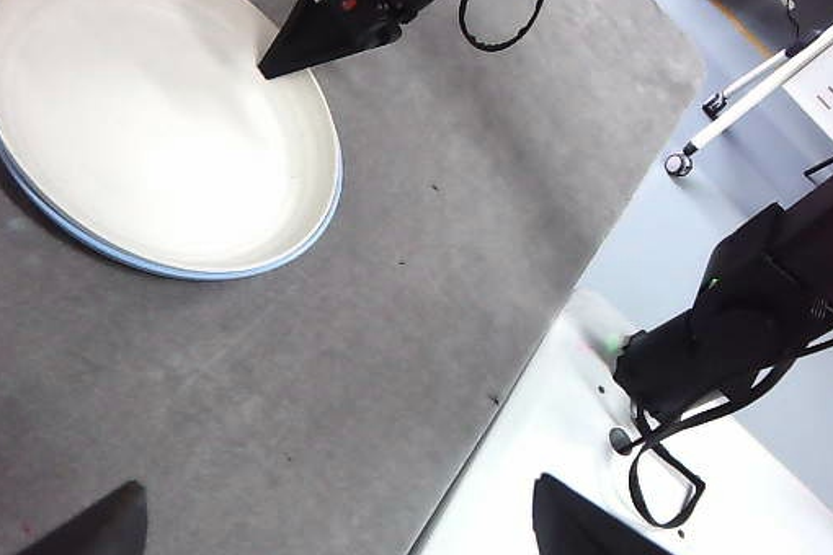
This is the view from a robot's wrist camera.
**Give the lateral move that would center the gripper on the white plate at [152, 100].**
Left by 11.2 centimeters

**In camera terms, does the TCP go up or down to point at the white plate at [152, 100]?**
Up

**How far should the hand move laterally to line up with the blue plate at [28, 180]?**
Left by 15.1 centimeters

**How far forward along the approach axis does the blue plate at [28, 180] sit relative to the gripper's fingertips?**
About 25.1 centimeters

